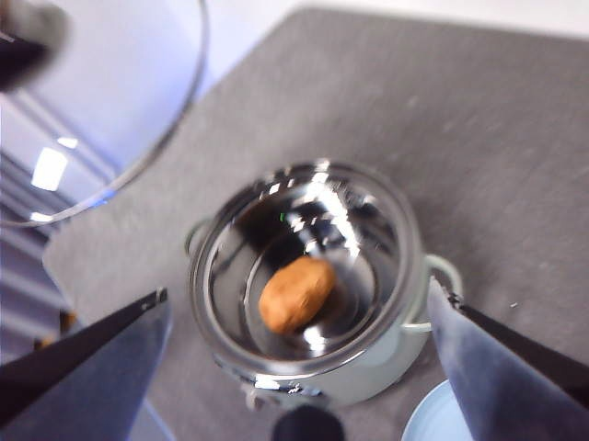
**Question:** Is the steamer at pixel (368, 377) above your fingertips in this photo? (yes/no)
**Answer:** No.

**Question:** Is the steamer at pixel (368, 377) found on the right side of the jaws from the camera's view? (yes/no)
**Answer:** Yes.

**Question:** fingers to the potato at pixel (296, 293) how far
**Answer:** That's about 28.8 centimeters.

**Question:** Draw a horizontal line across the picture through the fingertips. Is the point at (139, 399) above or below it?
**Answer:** In the picture, the point at (139, 399) is below the fingertips.

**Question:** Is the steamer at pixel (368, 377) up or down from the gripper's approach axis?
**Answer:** Move the gripper down.

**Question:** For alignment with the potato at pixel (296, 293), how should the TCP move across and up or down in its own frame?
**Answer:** You'd move 0.4 centimeters to the left and 14.9 centimeters down.

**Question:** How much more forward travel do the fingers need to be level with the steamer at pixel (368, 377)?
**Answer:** 18.2 centimeters along the approach axis.

